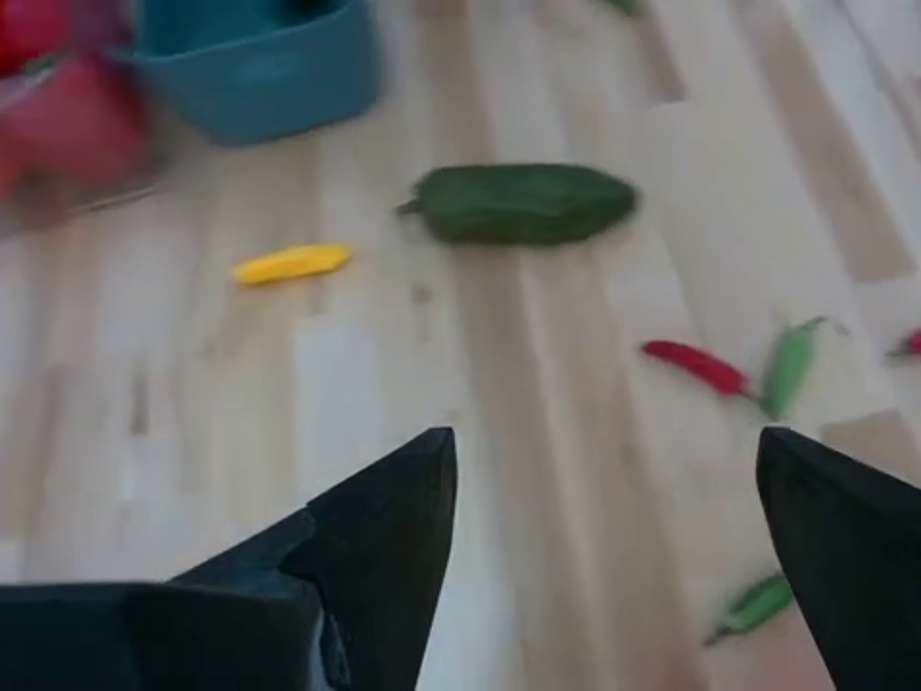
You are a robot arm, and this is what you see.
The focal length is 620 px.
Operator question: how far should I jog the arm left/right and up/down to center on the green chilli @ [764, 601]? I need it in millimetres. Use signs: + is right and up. (84, -143)
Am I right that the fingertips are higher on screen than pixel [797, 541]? yes
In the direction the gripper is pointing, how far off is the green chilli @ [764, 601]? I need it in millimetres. 125
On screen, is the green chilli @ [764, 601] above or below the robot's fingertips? below
